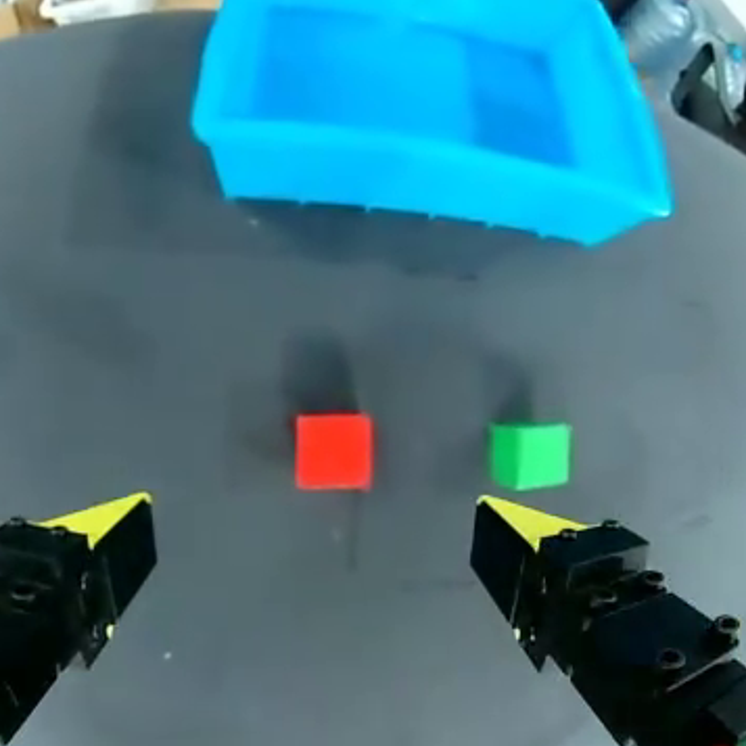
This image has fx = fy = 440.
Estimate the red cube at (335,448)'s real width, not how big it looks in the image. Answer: The red cube at (335,448) has a width of 3.2 cm.
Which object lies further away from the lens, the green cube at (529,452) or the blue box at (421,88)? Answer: In this photo, of the green cube at (529,452) and the blue box at (421,88), the more distant one is the blue box.
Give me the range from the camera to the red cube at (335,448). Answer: From the viewpoint of this photo, the red cube at (335,448) is 17.7 cm away.
